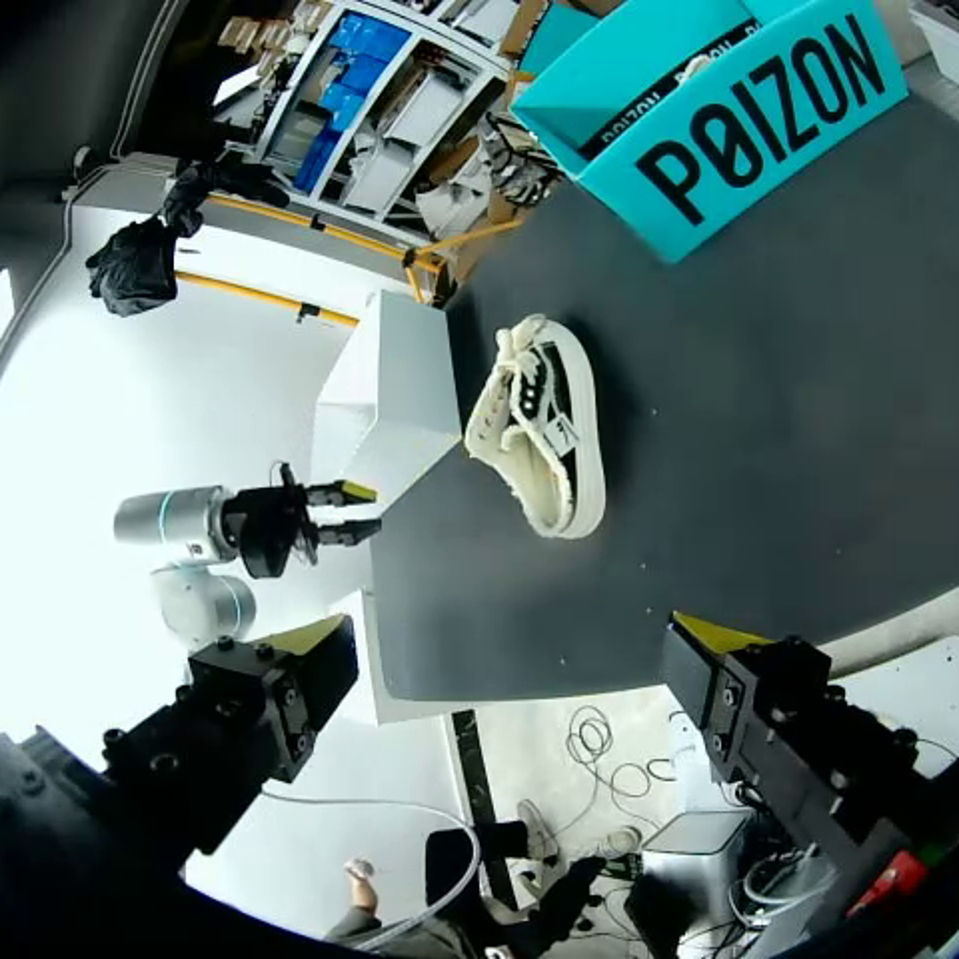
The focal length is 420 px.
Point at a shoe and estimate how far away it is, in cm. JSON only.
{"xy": [540, 428], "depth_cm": 38.8}
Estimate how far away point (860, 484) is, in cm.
22.9
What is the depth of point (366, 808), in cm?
123.2
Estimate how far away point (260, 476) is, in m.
1.543
